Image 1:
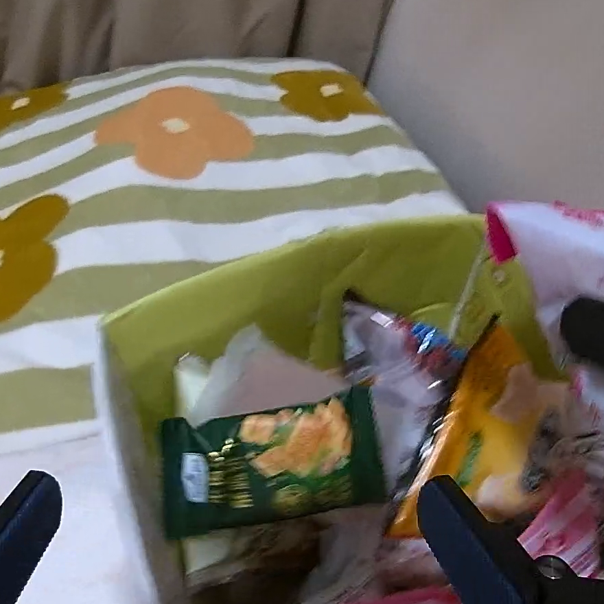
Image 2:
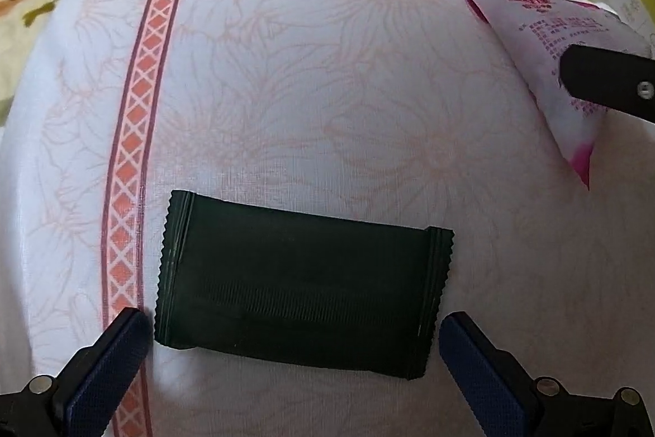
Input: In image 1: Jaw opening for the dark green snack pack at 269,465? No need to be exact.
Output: Approximately 5cm.
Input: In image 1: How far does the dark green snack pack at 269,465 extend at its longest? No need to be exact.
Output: It's 10cm long.
